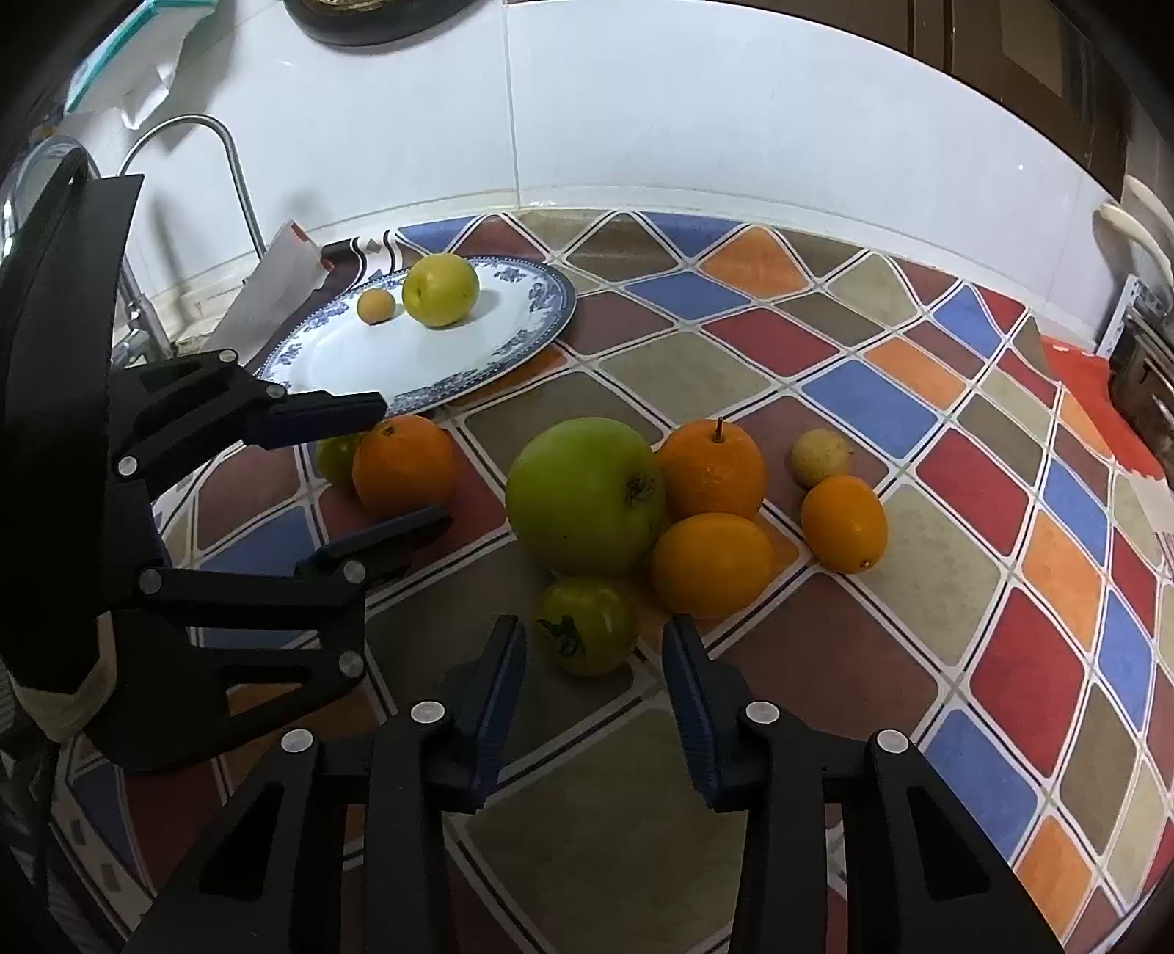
**Dragging a cursor across the photo from the right edge to the left edge, which would it pass first, the small green persimmon-like fruit located at column 585, row 624 or the small yellowish fruit located at column 820, row 457?
(A) the small yellowish fruit
(B) the small green persimmon-like fruit**
A

**When handing tools across in bottom-to-top image order, which of the small yellowish fruit located at column 820, row 457 or the small green persimmon-like fruit located at column 585, row 624 passes over last?
(A) the small green persimmon-like fruit
(B) the small yellowish fruit**
B

**If you cropped inward from the right edge of this photo, which would be cut off first, the small yellowish fruit located at column 820, row 457 or the small green persimmon-like fruit located at column 585, row 624?
(A) the small yellowish fruit
(B) the small green persimmon-like fruit**
A

